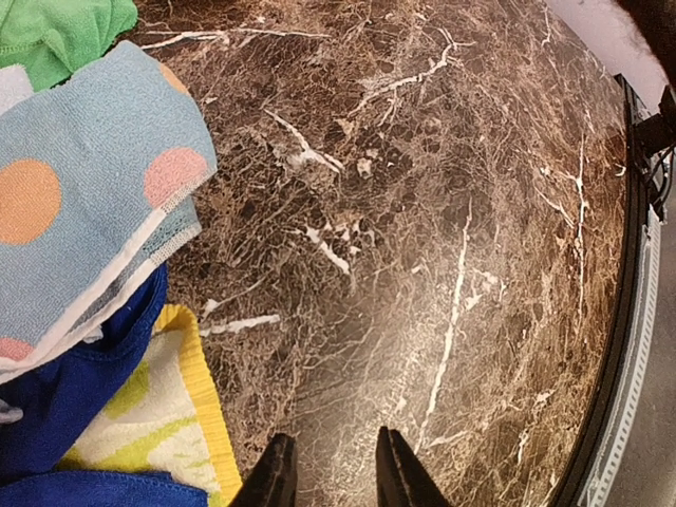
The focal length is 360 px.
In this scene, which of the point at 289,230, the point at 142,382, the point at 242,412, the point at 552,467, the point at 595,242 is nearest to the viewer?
the point at 142,382

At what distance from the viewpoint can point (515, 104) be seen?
34.6 cm

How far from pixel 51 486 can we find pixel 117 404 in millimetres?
69

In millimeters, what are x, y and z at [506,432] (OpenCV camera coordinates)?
(146, 146, 250)

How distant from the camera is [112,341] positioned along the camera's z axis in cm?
16.2

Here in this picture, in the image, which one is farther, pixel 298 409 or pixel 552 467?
pixel 552 467

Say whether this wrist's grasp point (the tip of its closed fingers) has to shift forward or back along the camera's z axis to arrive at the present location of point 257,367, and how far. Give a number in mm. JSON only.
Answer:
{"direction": "forward", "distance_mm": 112}

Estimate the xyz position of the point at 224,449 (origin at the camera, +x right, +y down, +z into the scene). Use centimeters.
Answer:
(-6.0, 11.2, 18.3)

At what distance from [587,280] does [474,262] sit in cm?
17.4

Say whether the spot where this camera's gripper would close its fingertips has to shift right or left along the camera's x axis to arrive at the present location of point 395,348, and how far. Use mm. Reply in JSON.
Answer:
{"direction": "right", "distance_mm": 42}

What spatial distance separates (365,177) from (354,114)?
5.5 cm

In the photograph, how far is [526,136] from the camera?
33.7 cm

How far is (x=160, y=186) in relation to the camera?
0.530ft

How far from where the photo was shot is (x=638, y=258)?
1.250ft

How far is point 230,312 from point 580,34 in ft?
2.824

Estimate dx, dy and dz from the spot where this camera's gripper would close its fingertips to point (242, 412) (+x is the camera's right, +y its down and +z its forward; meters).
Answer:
(-0.053, 0.038, 0.103)

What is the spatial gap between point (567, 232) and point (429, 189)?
18.4 centimetres

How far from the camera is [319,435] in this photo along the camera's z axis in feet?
0.676

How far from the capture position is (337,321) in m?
0.226

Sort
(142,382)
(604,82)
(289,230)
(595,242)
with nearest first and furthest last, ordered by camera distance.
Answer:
(142,382) < (289,230) < (595,242) < (604,82)

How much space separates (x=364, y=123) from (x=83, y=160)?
20.0 cm

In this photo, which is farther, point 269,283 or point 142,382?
point 269,283

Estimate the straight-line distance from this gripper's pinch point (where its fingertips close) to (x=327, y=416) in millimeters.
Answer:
127

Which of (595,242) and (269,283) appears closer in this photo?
(269,283)

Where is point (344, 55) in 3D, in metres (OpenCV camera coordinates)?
(0.014, -0.171, 0.279)

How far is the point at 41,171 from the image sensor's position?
139 millimetres

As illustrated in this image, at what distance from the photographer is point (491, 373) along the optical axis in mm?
256
